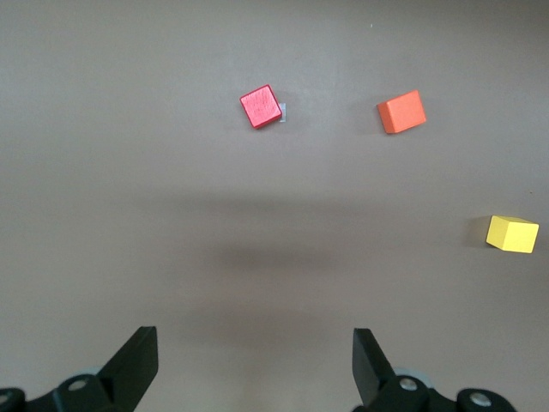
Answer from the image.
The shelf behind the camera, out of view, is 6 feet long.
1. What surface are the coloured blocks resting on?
A plain grey surface
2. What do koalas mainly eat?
Koalas mainly eat eucalyptus leaves.
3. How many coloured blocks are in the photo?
Three
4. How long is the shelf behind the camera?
The shelf is 6 feet long.
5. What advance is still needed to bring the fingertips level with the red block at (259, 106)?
34.7 centimetres
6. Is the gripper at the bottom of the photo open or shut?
The gripper is open, with its two fingers well apart.
